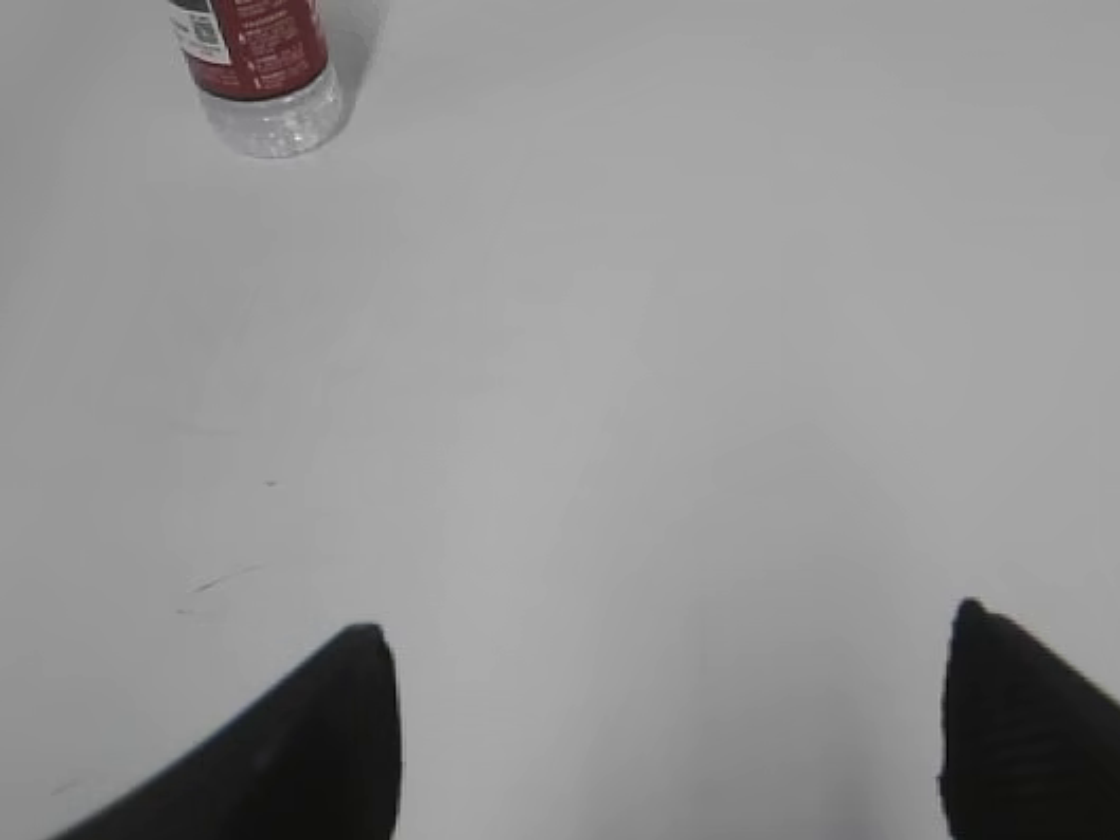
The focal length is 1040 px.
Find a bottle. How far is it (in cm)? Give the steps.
Position in the image: (257, 53)
Endpoints: (200, 87), (326, 50)
Size in the image = √((326 - 200)² + (87 - 50)²) = 131 px
Actual size ≈ 5.7 cm
Distance from the camera = focal length · actual size / size in the image = 1040 · 5.7 / 131 = 45.3 cm
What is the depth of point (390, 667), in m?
0.118
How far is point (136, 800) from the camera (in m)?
0.084
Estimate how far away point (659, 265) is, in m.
0.472
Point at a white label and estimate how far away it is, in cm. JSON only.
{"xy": [204, 37], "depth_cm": 44.4}
